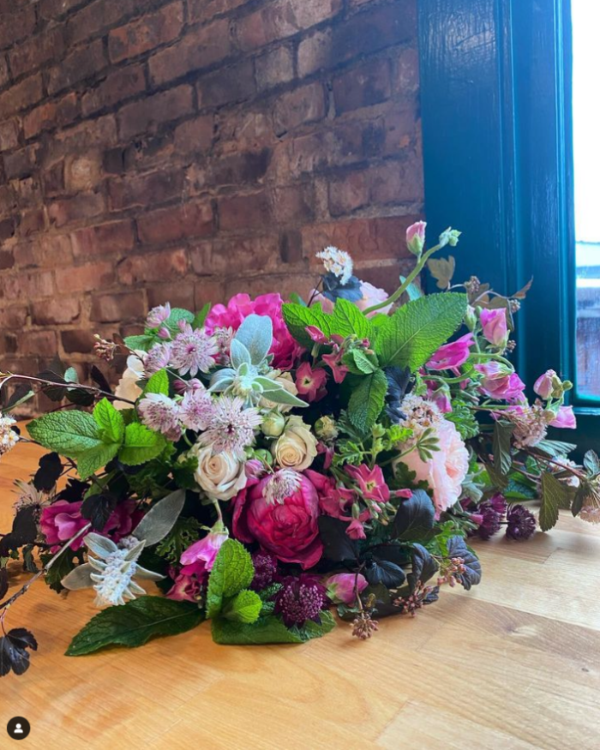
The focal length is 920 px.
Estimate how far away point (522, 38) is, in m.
1.05
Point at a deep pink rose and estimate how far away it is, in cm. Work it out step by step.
Position in the image: (259, 308)
Endpoints: (216, 304), (302, 350)
Apparent size = √((302 − 216)² + (350 − 304)²) = 98 px
Physical size ≈ 9.0 cm
Depth = focal length × physical size ÷ apparent size = 920 × 9.0 ÷ 98 = 84.5 cm
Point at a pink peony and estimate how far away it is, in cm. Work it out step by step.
Position in the image: (442, 466)
Endpoints: (438, 516), (445, 419)
Apparent size = √((445 − 438)² + (516 − 419)²) = 97 px
Physical size ≈ 8.1 cm
Depth = focal length × physical size ÷ apparent size = 920 × 8.1 ÷ 97 = 76.8 cm
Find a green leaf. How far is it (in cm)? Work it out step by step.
Position in the image: (135, 624)
Endpoints: (69, 646), (199, 609)
Apparent size = √((199 − 69)² + (646 − 609)²) = 135 px
Physical size ≈ 10.6 cm
Depth = focal length × physical size ÷ apparent size = 920 × 10.6 ÷ 135 = 72.2 cm
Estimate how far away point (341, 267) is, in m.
0.87
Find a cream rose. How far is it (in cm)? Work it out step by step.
Position in the image: (295, 446)
Endpoints: (291, 468), (298, 417)
Apparent size = √((298 − 291)² + (468 − 417)²) = 51 px
Physical size ≈ 4.3 cm
Depth = focal length × physical size ÷ apparent size = 920 × 4.3 ÷ 51 = 77.6 cm
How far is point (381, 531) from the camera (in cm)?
78.7
